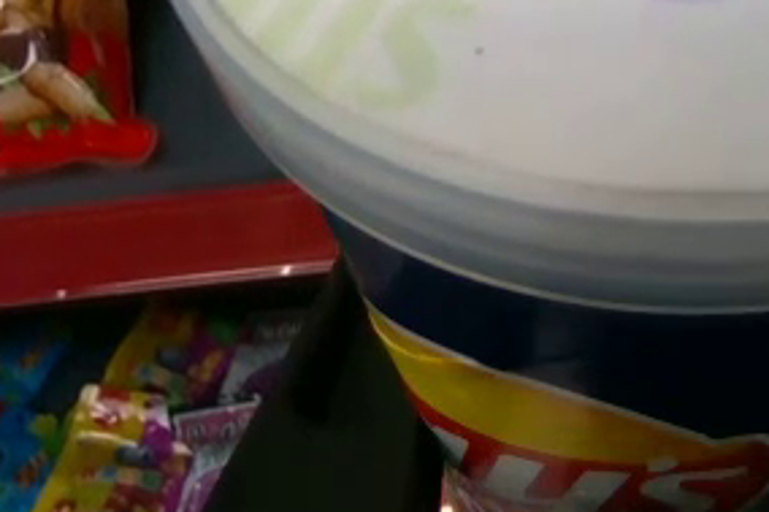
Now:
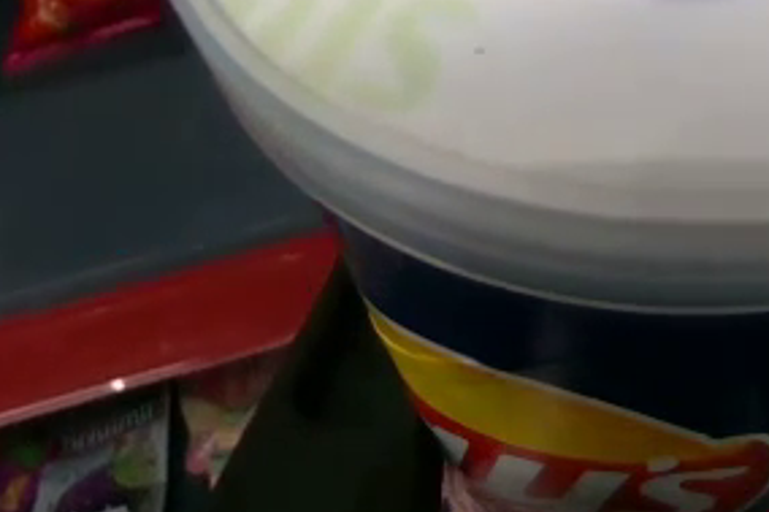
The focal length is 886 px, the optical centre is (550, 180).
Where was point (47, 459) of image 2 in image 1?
[241, 340]
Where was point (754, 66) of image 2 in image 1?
moved
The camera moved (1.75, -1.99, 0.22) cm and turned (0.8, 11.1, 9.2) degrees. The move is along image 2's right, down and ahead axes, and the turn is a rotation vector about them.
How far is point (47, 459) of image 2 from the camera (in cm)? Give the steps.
In image 1: (241, 340)
Lens distortion: small
Without the rotation = (241, 340) rotated by (-0.8, -11.1, -9.2) degrees = (66, 434)
Disparity in y = 434 − 459 = -25 px
Pixels from centre = 434 − 180 = 254 px
Depth = (focal length × move down − pixels from centre × move ahead) ÷ disparity = (886 × (-1.99) − 254 × 0.22) ÷ (-25) = (-1763.14 − 55.88) ÷ (-25) = -1819.02 ÷ (-25) = 72.8 cm
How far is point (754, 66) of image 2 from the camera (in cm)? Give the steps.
In image 1: it moved, so can't triangulate
Depth by eye ≈ 5.2 cm
